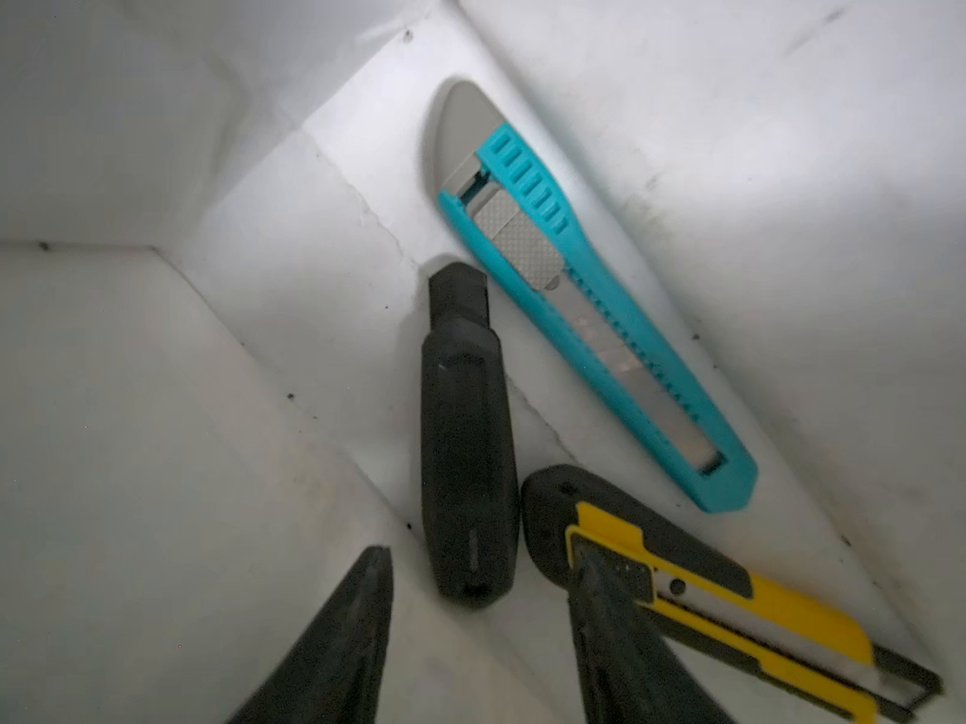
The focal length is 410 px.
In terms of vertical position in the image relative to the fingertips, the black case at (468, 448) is further up.
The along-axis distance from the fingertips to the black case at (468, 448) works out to 3 cm.
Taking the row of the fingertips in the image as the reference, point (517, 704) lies below it.
